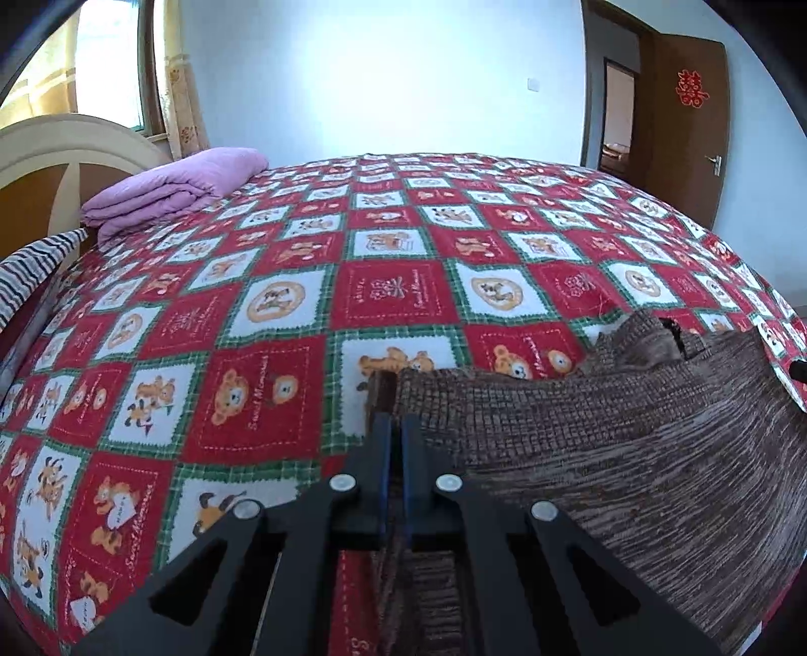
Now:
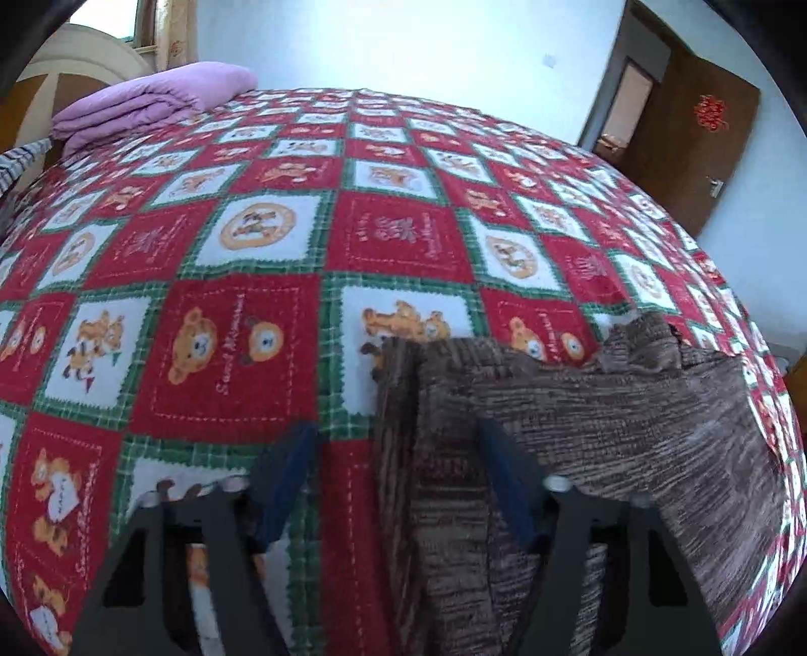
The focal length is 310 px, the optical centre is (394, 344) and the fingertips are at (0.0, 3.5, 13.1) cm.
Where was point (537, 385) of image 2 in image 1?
[513, 389]
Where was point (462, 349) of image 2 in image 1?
[432, 377]
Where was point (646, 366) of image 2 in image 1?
[638, 364]
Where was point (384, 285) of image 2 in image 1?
[377, 336]
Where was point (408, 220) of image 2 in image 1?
[399, 278]
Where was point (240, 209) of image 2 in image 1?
[261, 288]
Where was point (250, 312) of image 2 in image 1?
[273, 368]
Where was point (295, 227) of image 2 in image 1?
[305, 299]
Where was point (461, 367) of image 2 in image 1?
[424, 389]
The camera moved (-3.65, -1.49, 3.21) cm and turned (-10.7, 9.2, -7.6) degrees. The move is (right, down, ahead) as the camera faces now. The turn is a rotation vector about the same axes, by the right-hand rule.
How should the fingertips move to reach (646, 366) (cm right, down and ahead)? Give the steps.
Same point in image 1: (638, 364)
Lens distortion: too large to triangulate
Depth ≈ 16.7 cm
Right of the camera ≈ 18.1 cm
Down from the camera ≈ 1.6 cm
Offset = (right, down, depth) − fingertips = (18.1, 1.6, 16.7) − (0.0, 3.5, 13.1) = (18.1, -1.9, 3.6) cm
Is that point where the fingertips would close? no
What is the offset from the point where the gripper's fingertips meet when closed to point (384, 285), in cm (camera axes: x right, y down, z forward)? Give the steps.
Same point in image 1: (377, 336)
Lens distortion: small
Without the rotation = (377, 336) rotated by (10.7, -9.2, 7.6) degrees = (330, 271)
Shift in x = 330 − 384 = -54 px
Pixels from centre = 330 − 394 = -64 px
Depth = (focal length × move right − pixels from centre × move ahead) ÷ shift = (310 × (-3.65) − (-64) × 3.21) ÷ (-54) = (-1131.5 − (-205.44)) ÷ (-54) = -926.06 ÷ (-54) = 17.1 cm
Right of the camera = (x − centre x) × depth ÷ focal length = (384 − 394) × 17.1 ÷ 310 = -0.6 cm
Down from the camera = (y − centre y) × depth ÷ focal length = (285 − 344) × 17.1 ÷ 310 = -3.3 cm
Offset = (right, down, depth) − fingertips = (-0.6, -3.3, 17.1) − (0.0, 3.5, 13.1) = (-0.6, -6.8, 4.0) cm
Is that point where the fingertips would close? no
